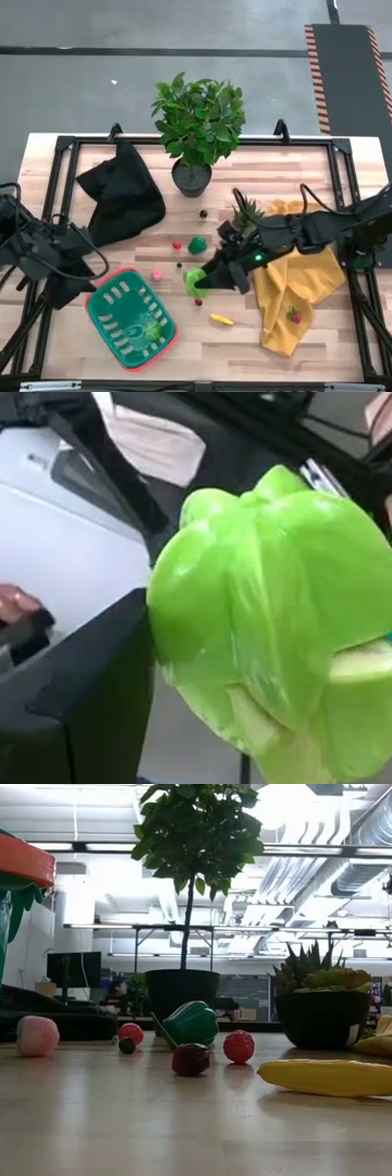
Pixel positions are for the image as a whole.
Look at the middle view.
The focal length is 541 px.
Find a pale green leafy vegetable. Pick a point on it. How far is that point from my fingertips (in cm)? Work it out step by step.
Where the fingertips would meet: pixel (284, 611), depth: about 10.9 cm
Pale green leafy vegetable: pixel (276, 627), depth: about 8.9 cm
Ahead = object depth - fingertip depth = 8.9 - 10.9 = -2.0 cm
Right of the fingertips: about -0.3 cm
Down from the fingertips: about -0.1 cm
Distance = sqrt(ahead^2 + right^2 + down^2) = sqrt((-2.0)^2 + (-0.3)^2 + (-0.1)^2) = 2.0 cm
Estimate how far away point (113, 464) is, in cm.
64.8
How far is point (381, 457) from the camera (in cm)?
63.9
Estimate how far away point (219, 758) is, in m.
2.42
